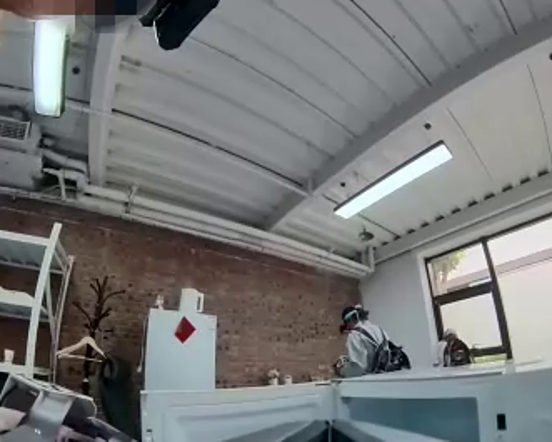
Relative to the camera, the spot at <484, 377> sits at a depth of 0.19 m.
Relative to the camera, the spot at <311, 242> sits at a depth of 3.47 m.
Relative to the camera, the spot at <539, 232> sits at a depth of 1.90 m.
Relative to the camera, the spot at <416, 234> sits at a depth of 3.03 m.
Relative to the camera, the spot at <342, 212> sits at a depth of 2.27 m.
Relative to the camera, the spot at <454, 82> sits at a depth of 1.35 m.
